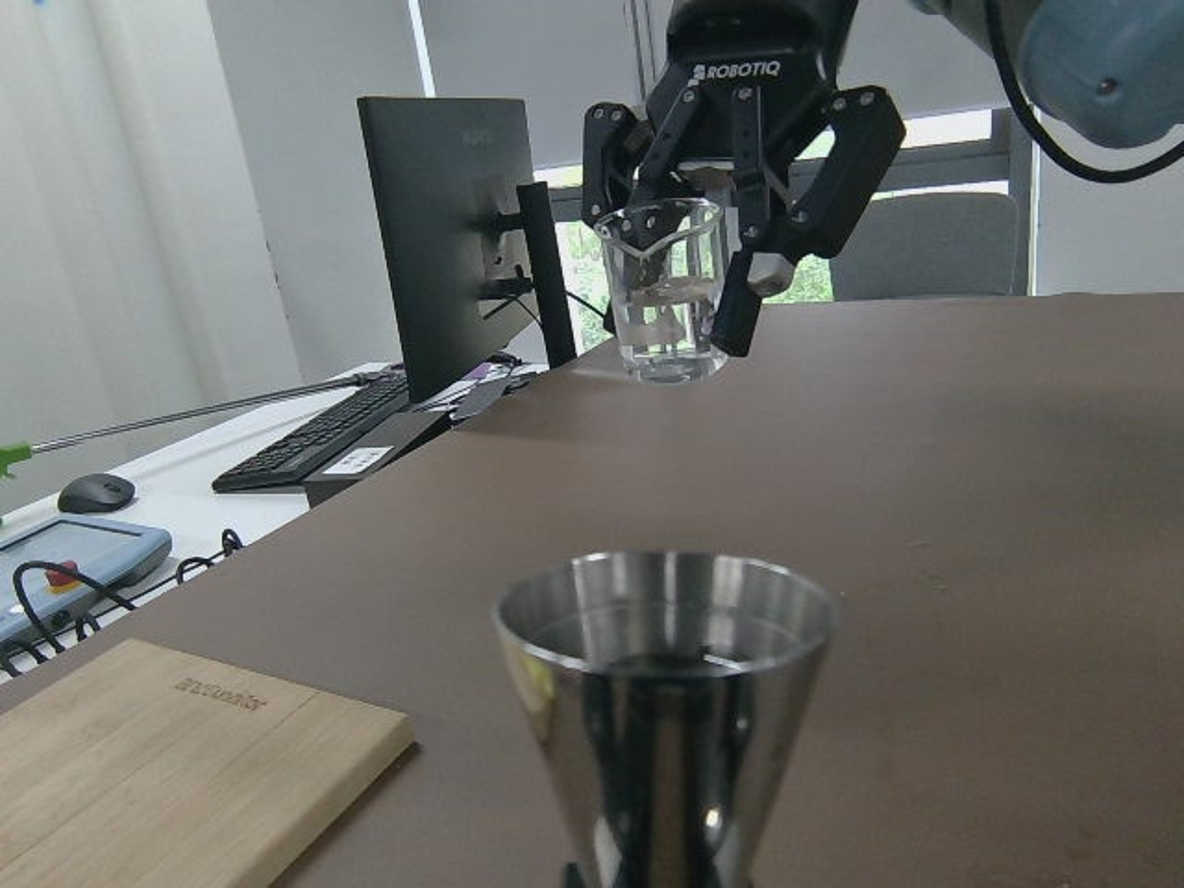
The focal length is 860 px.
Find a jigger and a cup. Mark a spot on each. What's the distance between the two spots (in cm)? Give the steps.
Jigger: pixel (663, 735), depth ≈ 12.0 cm
Cup: pixel (663, 245), depth ≈ 33.4 cm
Gap across the image ≈ 12.0 cm
Depth gap = 33.4 - 12.0 = 21.4 cm
Straight-line distance = √(gap across the image² + depth gap²) = √(12.0² + 21.4²) = 24.5 cm
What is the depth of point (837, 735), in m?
0.41
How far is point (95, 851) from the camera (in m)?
0.38
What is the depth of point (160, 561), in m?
0.94
